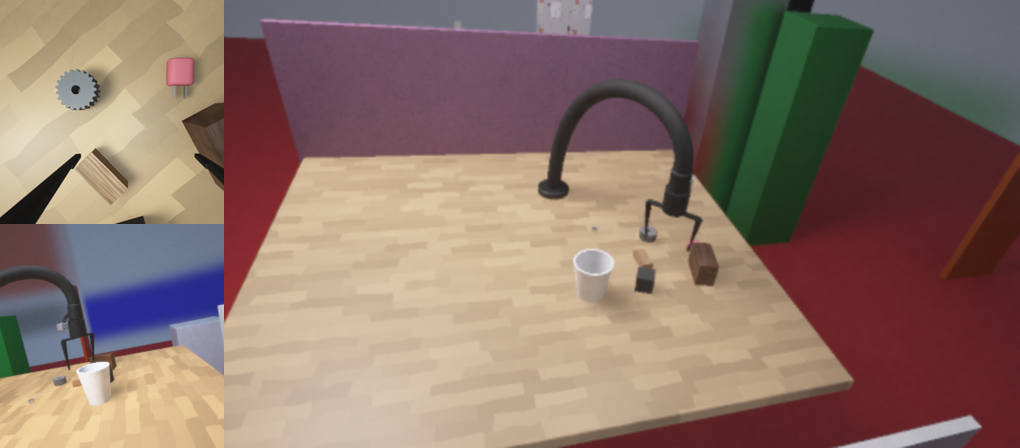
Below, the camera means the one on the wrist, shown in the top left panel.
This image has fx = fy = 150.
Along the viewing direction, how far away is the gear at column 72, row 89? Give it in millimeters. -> 177
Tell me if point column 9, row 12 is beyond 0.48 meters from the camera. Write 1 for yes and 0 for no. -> 0
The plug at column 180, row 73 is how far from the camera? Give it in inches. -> 6.3
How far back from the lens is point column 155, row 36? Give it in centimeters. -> 18.1
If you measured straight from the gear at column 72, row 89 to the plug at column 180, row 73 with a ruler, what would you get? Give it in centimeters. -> 12.2
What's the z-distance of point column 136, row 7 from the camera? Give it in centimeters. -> 18.3
